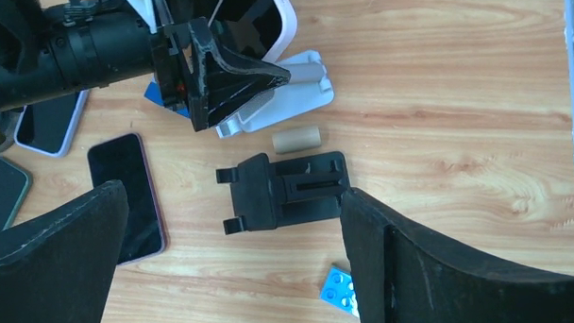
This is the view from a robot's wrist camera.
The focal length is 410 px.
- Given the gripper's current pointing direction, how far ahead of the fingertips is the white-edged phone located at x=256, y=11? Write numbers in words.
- One hundred seventy-eight millimetres.
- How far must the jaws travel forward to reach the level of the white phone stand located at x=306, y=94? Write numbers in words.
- Two hundred forty-four millimetres.
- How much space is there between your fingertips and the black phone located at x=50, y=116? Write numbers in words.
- Four hundred thirty-two millimetres.
